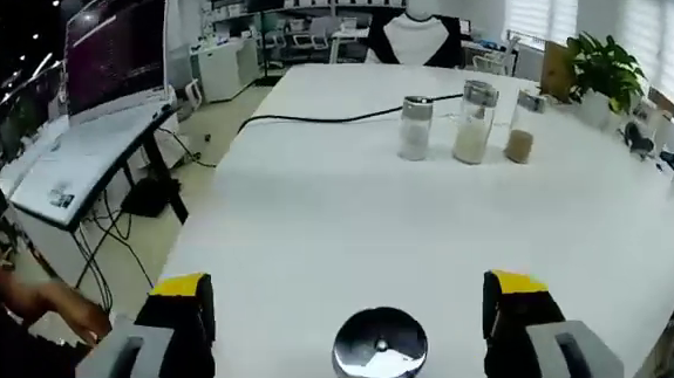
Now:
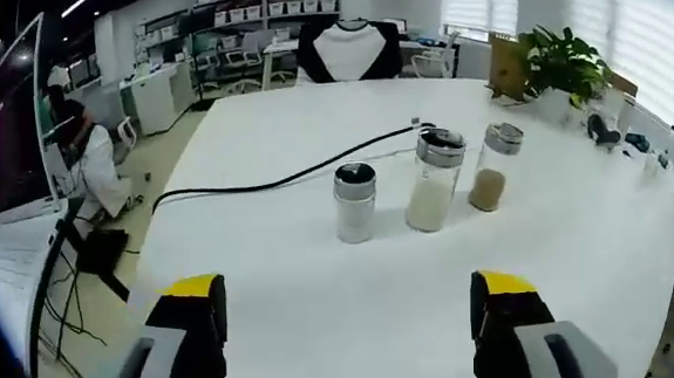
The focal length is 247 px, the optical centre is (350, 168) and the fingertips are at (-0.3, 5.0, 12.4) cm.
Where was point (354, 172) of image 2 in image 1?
[418, 99]
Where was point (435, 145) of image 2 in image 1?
[477, 87]
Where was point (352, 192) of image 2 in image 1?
[414, 111]
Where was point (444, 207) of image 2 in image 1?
[483, 146]
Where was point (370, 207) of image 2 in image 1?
[426, 135]
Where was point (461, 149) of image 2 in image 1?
[495, 95]
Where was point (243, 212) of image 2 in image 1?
[321, 134]
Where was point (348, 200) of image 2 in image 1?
[411, 120]
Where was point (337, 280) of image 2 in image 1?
[394, 179]
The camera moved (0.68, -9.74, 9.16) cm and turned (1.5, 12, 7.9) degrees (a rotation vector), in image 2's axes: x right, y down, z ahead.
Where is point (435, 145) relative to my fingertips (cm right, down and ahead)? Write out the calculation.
Match in image 1: (477, 87)
Lens distortion: too large to triangulate
Estimated depth: about 23.8 cm
Right of the camera: about 8.6 cm
Down from the camera: about -2.3 cm
Offset = (right, down, depth) - fingertips = (8.6, -2.3, 23.8) - (-0.3, 5.0, 12.4) = (8.9, -7.3, 11.4) cm
Between the fingers? no
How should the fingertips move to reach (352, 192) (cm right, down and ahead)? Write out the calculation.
Match in image 1: (414, 111)
Lens distortion: small
With the camera's turn undone = (414, 111) rotated by (-1.5, -12, -7.9) degrees = (353, 115)
Shift in y = 115 - 192 = -77 px
Pixels from centre = 115 - 168 = -53 px
Depth = (focal length * move down - pixels from centre * move ahead) / shift = (247 * (-9.74) - (-53) * 9.16) / (-77) = (-2405.78 - (-485.48)) / (-77) = -1920.3 / (-77) = 24.9 cm
Right of the camera = (x - centre x) * depth / focal length = (352 - 350) * 24.9 / 247 = 0.2 cm
Down from the camera = (y - centre y) * depth / focal length = (192 - 168) * 24.9 / 247 = 2.4 cm
Offset = (right, down, depth) - fingertips = (0.2, 2.4, 24.9) - (-0.3, 5.0, 12.4) = (0.5, -2.6, 12.5) cm
Between the fingers? no
